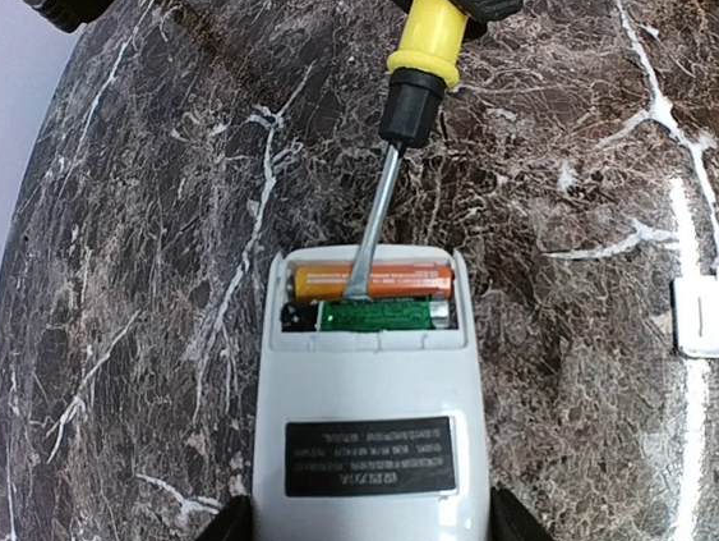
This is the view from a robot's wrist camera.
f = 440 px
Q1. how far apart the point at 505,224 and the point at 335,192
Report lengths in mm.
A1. 89 mm

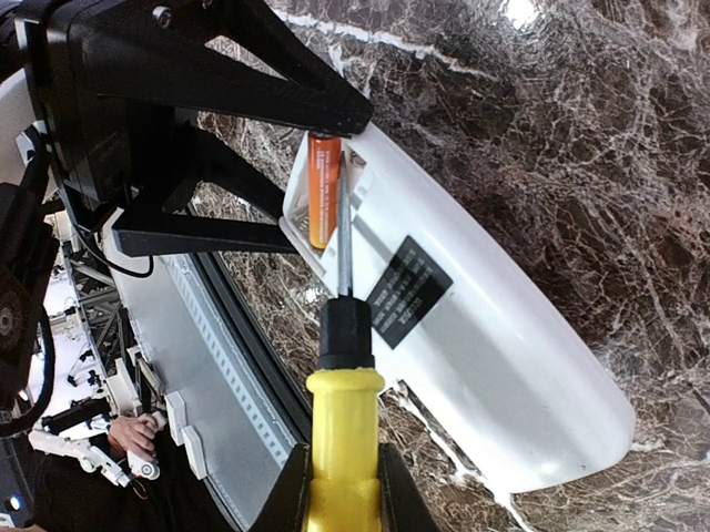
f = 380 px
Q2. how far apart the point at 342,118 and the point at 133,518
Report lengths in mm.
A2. 1008 mm

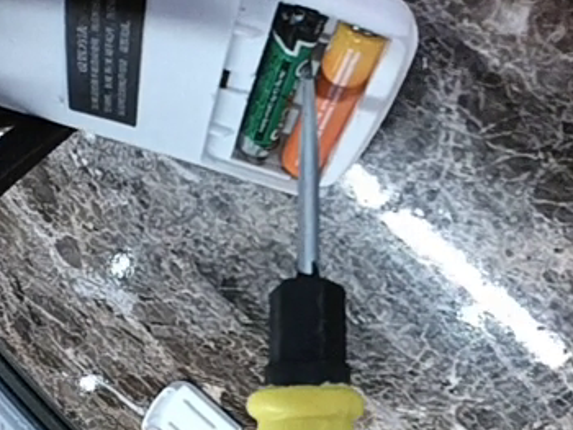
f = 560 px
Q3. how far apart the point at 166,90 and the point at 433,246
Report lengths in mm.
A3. 77 mm

